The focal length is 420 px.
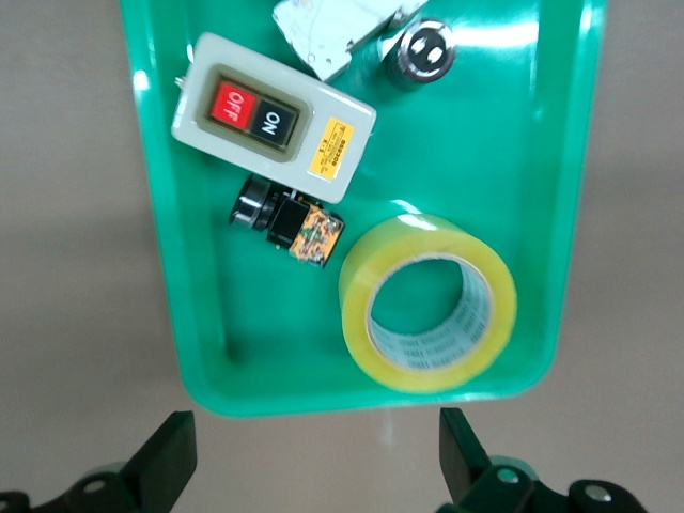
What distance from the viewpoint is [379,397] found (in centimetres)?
29.9

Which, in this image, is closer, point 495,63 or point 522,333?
point 495,63

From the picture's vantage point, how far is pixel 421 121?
26.6cm

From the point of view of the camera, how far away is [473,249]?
0.249 meters

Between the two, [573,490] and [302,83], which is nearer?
[573,490]

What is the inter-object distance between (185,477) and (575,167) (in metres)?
0.267

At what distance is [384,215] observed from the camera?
0.936 ft

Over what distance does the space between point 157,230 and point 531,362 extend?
0.889 feet

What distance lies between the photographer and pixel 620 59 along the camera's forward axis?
0.267 meters

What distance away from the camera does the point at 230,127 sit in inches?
8.18

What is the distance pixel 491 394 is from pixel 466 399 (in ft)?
0.060

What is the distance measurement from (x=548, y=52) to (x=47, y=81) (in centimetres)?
30.3

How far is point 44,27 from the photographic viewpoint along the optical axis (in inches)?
9.25

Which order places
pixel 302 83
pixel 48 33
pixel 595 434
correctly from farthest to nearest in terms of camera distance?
1. pixel 595 434
2. pixel 48 33
3. pixel 302 83

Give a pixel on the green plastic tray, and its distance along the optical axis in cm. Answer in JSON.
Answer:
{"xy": [186, 311], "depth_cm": 26.3}

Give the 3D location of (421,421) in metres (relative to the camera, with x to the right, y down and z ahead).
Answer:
(0.063, 0.134, 0.344)

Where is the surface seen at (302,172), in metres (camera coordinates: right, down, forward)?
(-0.022, -0.047, 0.219)

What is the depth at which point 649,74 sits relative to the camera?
0.272 metres
